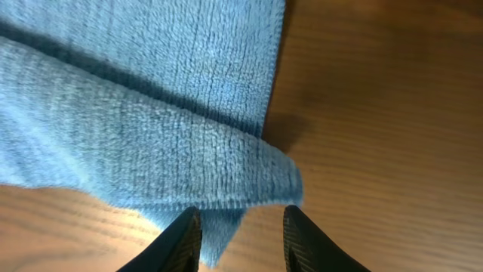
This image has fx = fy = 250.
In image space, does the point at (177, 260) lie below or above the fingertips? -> below
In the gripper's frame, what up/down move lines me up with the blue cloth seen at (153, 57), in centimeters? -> 5.2 up
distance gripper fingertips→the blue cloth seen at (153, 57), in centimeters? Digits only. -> 11.0
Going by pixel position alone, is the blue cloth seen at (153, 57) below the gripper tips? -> no
